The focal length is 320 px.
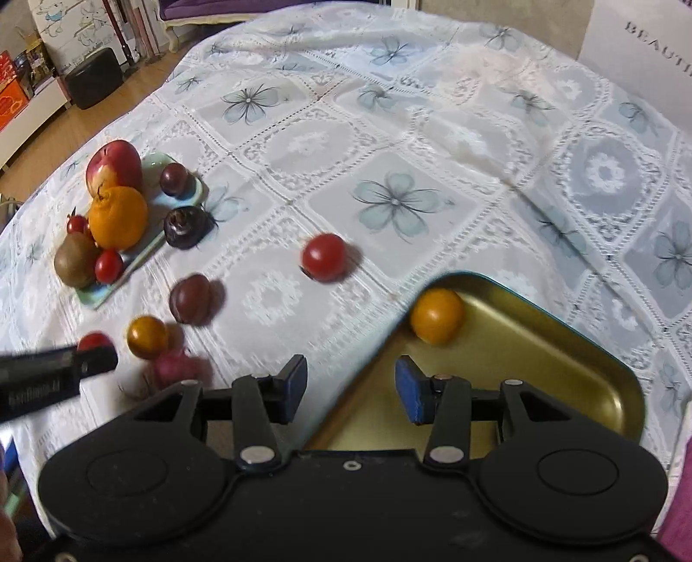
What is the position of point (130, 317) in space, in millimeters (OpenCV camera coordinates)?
(-212, 32, 251)

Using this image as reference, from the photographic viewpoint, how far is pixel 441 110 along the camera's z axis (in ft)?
0.982

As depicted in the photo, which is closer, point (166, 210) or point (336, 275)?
point (336, 275)

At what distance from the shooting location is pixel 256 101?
0.355 metres

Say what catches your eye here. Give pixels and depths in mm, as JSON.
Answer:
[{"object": "gold tin tray", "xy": [540, 346], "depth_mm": 213}]

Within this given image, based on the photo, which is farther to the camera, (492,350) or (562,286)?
(562,286)

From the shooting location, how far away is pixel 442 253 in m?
0.257

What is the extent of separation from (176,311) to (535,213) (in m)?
0.339

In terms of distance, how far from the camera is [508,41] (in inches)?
13.35

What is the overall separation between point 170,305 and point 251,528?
23.4 cm

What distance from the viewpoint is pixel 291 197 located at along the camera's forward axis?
0.950 feet

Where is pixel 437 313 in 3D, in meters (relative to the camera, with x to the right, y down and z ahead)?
(0.053, 0.019, 0.201)

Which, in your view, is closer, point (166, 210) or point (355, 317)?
point (355, 317)

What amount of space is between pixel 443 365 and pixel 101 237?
0.334 meters

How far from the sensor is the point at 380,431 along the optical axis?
19.8cm

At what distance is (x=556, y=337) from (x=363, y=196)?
0.666ft

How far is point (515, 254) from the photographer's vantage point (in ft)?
0.828

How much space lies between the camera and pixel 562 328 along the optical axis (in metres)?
0.193
